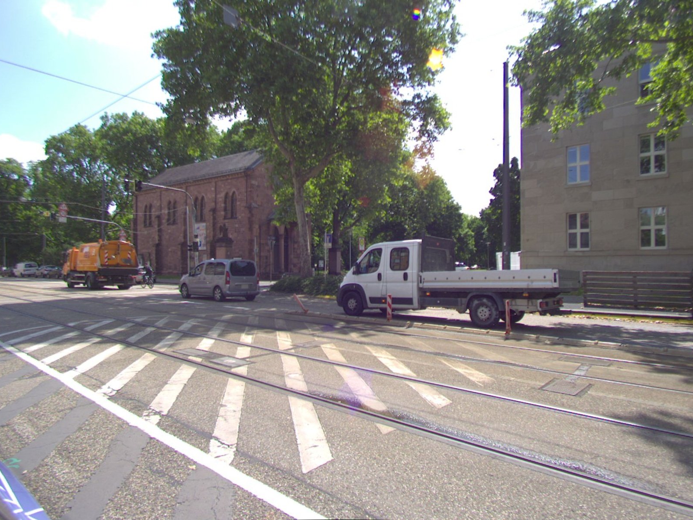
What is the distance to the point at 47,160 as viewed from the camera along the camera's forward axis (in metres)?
59.0

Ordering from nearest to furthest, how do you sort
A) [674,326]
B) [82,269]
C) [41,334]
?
[41,334]
[674,326]
[82,269]

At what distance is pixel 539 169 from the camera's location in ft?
80.0

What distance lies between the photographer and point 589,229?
22715 millimetres

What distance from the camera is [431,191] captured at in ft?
181

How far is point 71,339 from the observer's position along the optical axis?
31.5ft

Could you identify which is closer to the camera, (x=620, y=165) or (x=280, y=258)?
(x=620, y=165)

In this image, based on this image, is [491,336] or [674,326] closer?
[491,336]

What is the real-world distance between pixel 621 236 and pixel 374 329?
1656cm

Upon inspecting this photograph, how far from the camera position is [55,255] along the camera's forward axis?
67098mm

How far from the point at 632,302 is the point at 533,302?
6.46 metres

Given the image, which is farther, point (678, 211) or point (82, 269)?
point (82, 269)

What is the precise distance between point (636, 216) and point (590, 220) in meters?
6.69

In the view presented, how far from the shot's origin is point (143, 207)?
48.5 meters

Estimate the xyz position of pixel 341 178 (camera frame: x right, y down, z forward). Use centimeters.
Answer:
(-41, -573, 3113)

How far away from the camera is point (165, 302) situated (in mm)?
19614

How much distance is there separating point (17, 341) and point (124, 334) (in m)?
2.11

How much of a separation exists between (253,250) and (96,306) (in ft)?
66.9

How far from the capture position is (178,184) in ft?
146

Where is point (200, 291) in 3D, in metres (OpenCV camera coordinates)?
(-6.28, 1.32, 18.47)

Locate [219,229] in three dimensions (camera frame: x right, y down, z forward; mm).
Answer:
(-10880, -2512, 36935)

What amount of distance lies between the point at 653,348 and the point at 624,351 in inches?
40.7

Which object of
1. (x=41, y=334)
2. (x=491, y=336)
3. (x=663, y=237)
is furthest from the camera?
(x=663, y=237)
